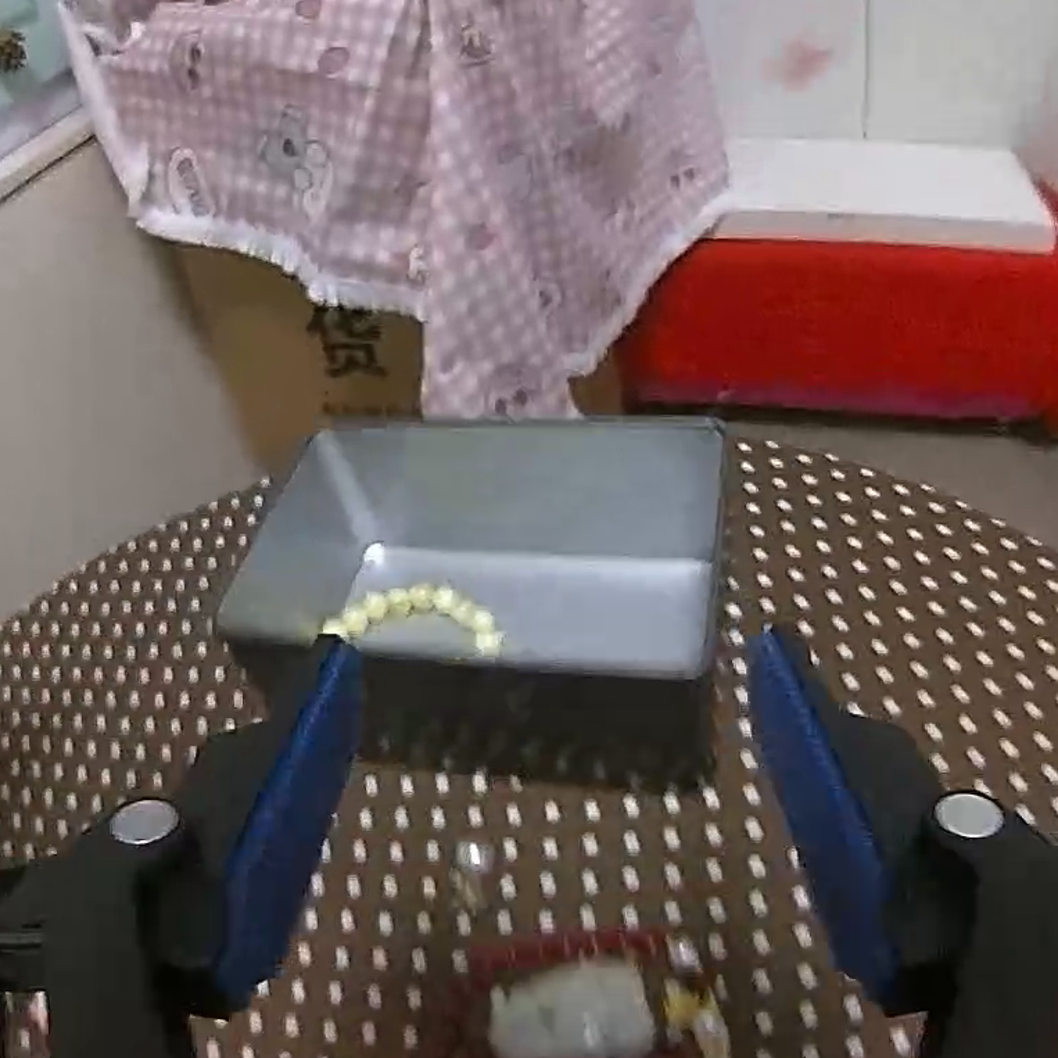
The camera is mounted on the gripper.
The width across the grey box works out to 11 cm.
